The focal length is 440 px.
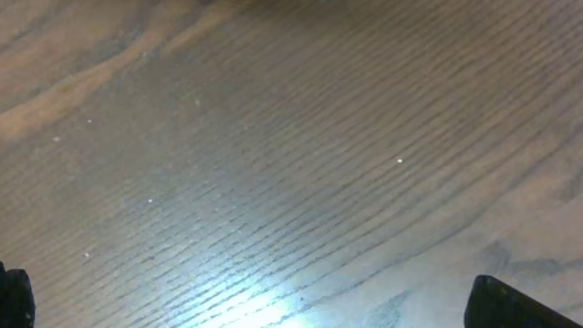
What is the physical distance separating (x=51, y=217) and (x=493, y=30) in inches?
10.30

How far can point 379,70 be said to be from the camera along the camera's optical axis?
9.35 inches

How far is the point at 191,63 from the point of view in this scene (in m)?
0.23

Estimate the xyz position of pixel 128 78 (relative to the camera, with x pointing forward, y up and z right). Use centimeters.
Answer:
(22.7, 4.6, -8.8)

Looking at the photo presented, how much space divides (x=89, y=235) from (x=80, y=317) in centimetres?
5.0

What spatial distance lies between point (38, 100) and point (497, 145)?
252 mm

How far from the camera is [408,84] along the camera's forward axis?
24.0 cm

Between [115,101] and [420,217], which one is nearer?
[115,101]

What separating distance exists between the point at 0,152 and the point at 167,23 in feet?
0.39

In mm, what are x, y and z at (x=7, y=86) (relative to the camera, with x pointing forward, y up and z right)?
(222, 42, -155)

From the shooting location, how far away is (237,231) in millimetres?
244

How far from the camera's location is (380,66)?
237mm

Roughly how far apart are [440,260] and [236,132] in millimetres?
135

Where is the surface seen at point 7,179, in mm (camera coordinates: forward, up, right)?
(229, -9, -159)

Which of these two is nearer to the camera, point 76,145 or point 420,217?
point 76,145

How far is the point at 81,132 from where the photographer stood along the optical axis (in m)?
0.23

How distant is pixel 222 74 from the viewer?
0.23 meters

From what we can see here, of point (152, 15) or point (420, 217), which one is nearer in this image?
point (152, 15)

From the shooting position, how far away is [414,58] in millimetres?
238

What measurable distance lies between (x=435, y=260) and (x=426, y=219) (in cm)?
2.4

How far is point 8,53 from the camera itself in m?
0.22
